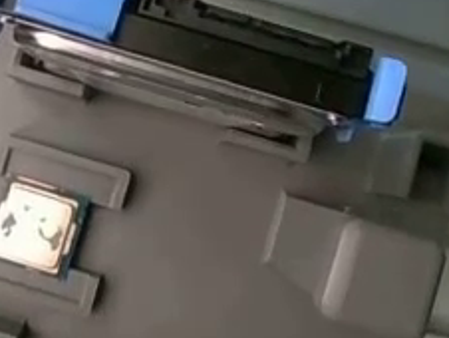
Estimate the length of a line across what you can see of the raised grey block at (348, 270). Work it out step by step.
Actual size ≈ 2.8 cm
Opposite edges: (334, 318), (365, 219)
Size in pixels = √((365 - 334)² + (318 - 219)²) = 104 px
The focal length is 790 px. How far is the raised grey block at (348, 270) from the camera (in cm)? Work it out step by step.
Depth = focal length × actual size / size in pixels = 790 × 2.8 / 104 = 21.3 cm
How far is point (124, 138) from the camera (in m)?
0.35
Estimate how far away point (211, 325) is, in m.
0.35
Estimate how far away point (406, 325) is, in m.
0.21
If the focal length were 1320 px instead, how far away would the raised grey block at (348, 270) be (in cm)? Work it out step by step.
Depth = focal length × actual size / size in pixels = 1320 × 2.8 / 104 = 35.5 cm
